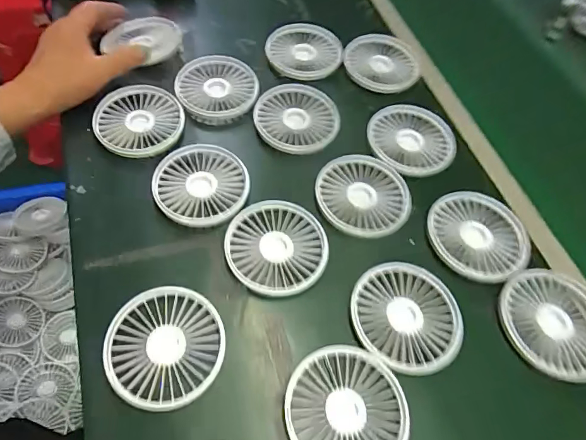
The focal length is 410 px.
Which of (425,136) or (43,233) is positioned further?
(43,233)

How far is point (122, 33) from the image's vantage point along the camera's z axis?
1.553 ft

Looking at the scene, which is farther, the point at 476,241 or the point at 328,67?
the point at 328,67

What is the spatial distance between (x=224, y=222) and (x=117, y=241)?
0.320ft

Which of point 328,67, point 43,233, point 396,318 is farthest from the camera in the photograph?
point 43,233

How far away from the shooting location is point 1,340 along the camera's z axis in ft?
2.22

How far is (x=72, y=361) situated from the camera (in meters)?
0.69

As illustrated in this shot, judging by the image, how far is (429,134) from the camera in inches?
17.85

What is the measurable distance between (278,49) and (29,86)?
0.28m

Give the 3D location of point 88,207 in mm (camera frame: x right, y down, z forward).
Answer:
(-191, -12, 377)

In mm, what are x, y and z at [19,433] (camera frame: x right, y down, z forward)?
(-264, 207, 386)

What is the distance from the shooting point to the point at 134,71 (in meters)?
0.43

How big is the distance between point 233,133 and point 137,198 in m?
0.13

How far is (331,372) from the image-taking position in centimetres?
32.3

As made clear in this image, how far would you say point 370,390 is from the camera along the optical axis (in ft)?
1.05

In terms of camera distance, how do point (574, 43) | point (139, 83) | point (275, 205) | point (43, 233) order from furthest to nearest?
1. point (43, 233)
2. point (574, 43)
3. point (139, 83)
4. point (275, 205)

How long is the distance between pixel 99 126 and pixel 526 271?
0.43 m

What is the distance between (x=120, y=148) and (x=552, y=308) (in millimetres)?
415

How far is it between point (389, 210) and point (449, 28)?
1.967 ft

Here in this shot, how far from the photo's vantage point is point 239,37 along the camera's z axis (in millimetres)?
529

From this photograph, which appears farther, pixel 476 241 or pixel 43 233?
pixel 43 233

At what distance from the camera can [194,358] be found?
31.7 centimetres

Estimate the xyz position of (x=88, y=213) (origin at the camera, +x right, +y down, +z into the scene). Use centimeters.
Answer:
(-19.0, -0.6, 37.3)
